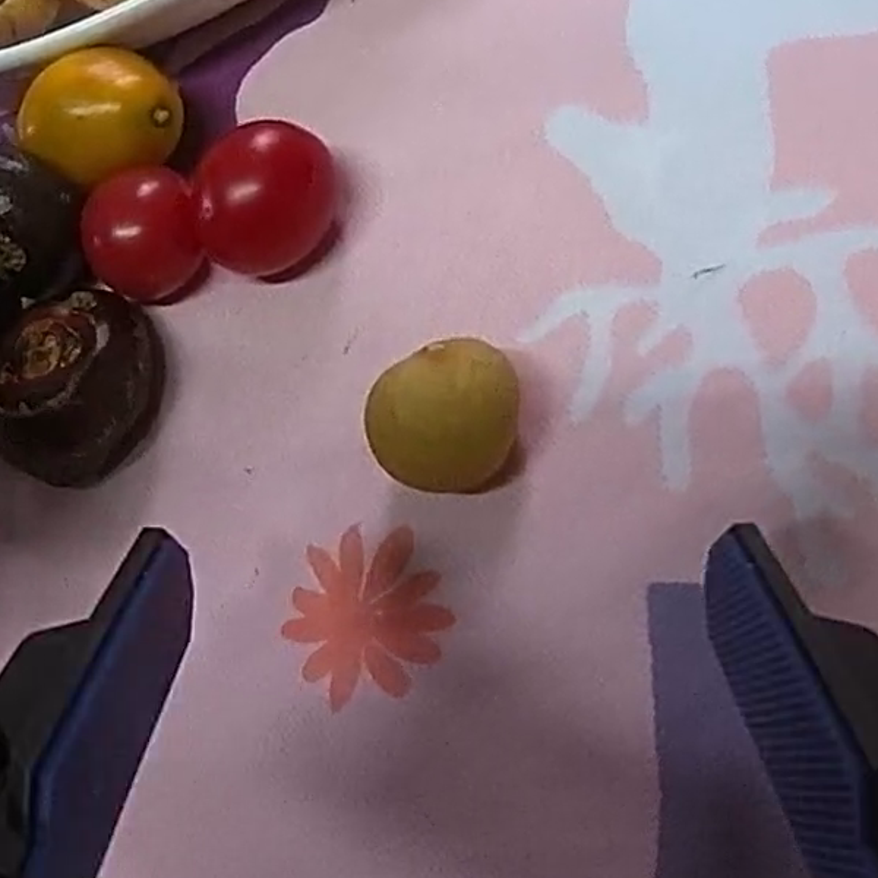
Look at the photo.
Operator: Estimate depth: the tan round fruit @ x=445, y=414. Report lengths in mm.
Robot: ~147 mm
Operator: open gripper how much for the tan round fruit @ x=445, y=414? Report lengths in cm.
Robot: ~2.6 cm
